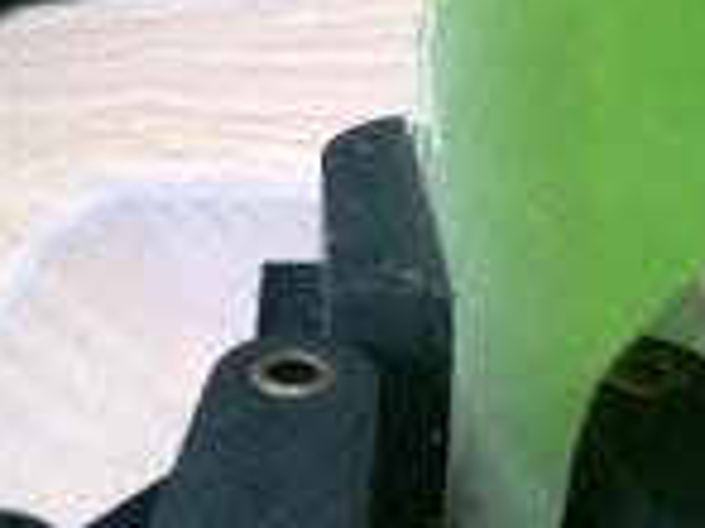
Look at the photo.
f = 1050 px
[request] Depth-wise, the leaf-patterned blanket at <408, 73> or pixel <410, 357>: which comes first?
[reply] Not in the image
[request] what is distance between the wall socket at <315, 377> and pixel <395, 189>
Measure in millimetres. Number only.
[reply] Wall socket not found
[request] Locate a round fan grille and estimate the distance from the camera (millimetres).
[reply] Not visible
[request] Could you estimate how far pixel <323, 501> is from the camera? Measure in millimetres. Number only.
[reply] 61
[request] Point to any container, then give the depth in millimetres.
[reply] <69, 276>, 299 mm
